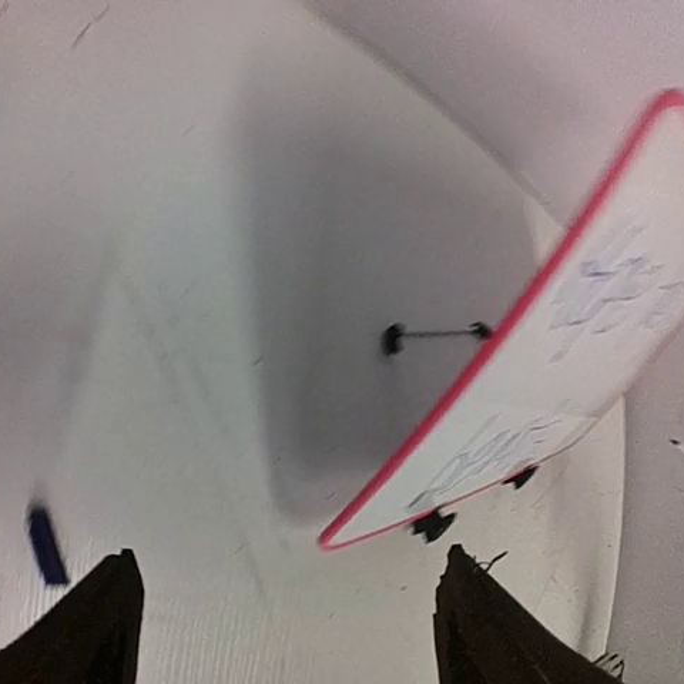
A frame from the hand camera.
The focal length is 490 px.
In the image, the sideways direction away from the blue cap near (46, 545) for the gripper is right.
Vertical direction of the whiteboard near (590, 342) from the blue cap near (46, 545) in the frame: up
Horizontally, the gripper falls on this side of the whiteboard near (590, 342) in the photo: left
